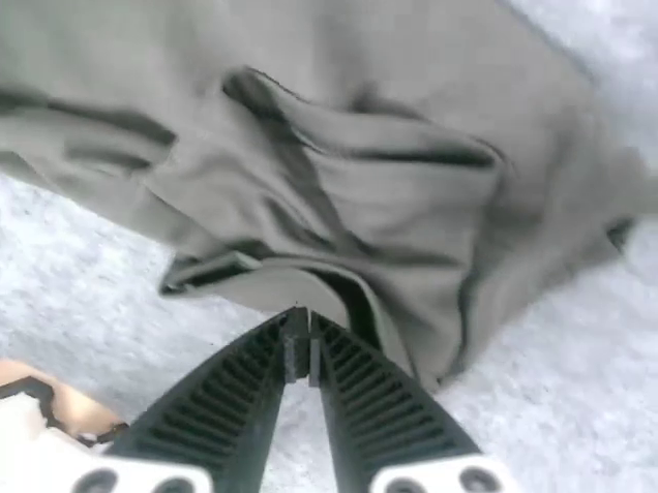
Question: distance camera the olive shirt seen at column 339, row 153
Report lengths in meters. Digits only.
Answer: 0.176

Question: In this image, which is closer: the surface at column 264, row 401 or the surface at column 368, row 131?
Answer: surface at column 264, row 401

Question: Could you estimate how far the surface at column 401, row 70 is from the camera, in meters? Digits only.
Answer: 0.160

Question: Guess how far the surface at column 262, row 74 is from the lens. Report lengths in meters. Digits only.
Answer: 0.165

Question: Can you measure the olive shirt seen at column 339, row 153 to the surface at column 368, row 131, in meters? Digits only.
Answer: 0.014

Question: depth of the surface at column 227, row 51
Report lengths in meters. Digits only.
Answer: 0.162

